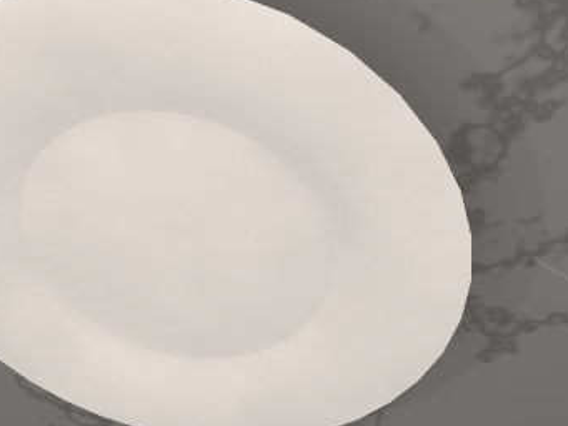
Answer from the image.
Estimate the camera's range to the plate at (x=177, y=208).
8.8 in
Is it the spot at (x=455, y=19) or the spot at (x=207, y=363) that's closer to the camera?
the spot at (x=455, y=19)
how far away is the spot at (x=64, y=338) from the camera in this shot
10.5 in
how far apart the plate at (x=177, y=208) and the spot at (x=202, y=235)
0.5 in
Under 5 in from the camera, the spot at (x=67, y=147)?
nope
